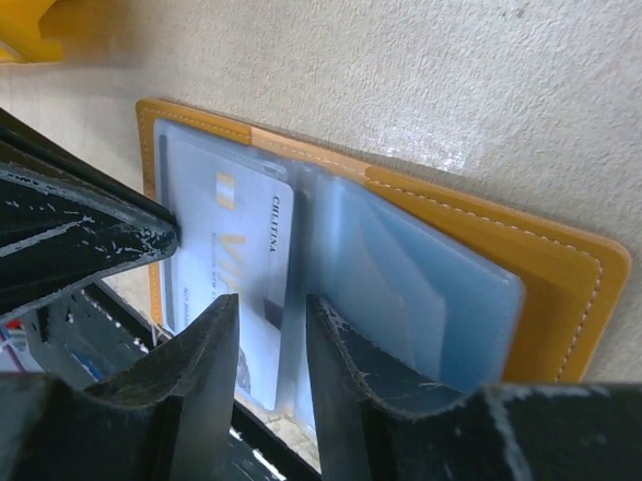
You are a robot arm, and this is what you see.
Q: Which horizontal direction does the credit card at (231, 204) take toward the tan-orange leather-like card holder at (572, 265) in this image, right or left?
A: right
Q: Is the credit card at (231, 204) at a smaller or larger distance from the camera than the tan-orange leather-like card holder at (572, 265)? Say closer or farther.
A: farther
